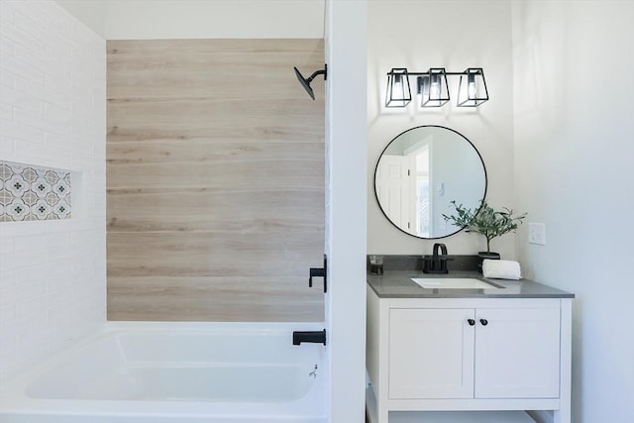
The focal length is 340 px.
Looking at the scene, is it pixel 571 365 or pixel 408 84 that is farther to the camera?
pixel 408 84

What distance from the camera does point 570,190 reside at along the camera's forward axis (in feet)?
5.71

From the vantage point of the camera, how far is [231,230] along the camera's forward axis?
7.25ft

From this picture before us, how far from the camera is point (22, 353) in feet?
5.19

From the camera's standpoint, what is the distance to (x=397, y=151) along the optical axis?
7.33 ft

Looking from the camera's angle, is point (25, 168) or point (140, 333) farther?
point (140, 333)

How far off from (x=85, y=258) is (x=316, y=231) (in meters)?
1.38

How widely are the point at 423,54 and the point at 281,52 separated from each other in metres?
0.92

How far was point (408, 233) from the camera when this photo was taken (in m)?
2.24

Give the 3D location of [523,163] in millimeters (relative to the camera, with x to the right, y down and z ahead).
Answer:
(1296, -298, 2143)

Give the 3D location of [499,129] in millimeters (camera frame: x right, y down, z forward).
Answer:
(1200, -540, 2242)

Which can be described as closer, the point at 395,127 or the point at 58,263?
the point at 58,263

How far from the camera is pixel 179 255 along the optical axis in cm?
221

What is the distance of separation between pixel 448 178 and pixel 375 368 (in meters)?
1.27

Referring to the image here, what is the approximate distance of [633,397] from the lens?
1.41 meters

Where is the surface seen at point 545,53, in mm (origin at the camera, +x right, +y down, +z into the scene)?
(1294, -892, 1935)

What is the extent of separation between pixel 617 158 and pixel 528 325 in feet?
2.74

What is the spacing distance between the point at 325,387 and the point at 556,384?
3.66 ft

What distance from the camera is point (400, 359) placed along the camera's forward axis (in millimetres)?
1611

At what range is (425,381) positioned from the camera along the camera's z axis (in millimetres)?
1614

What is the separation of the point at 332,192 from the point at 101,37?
2.03 m
